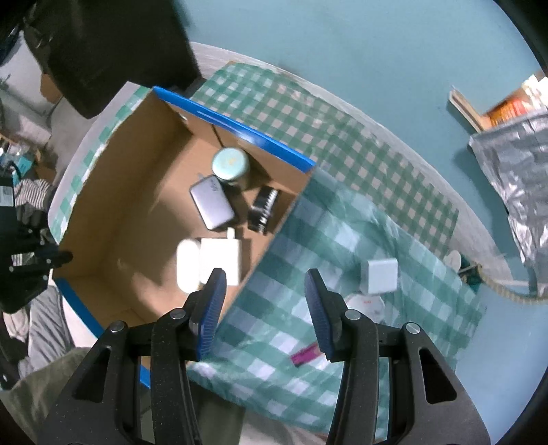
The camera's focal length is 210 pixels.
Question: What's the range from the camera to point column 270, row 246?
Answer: 28.4 cm

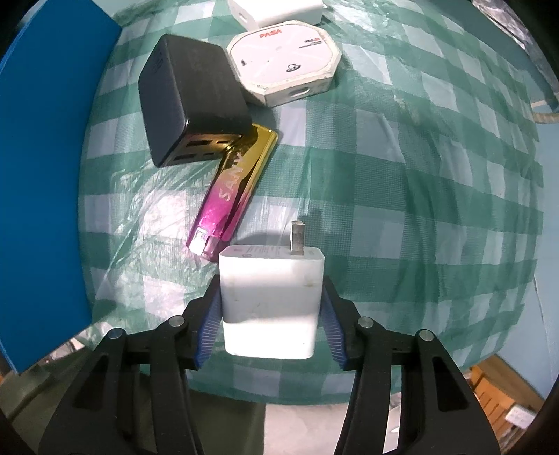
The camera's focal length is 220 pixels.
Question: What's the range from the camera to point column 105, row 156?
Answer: 12.3 cm

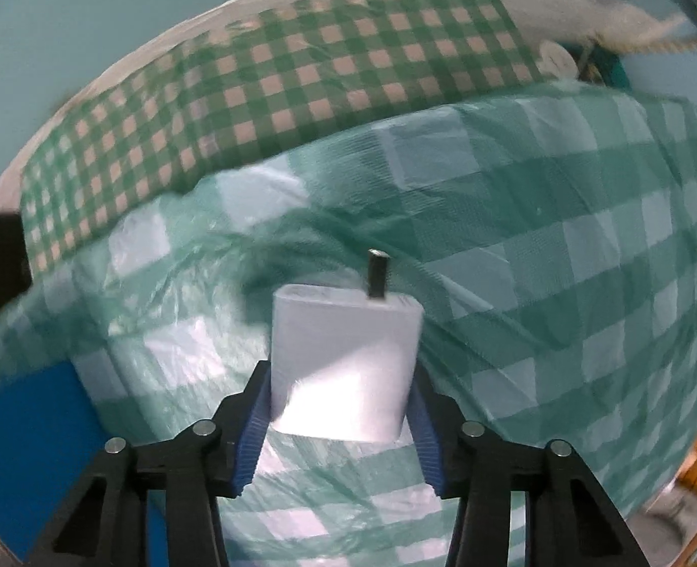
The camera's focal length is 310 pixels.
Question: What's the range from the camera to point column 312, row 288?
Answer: 11.1 cm

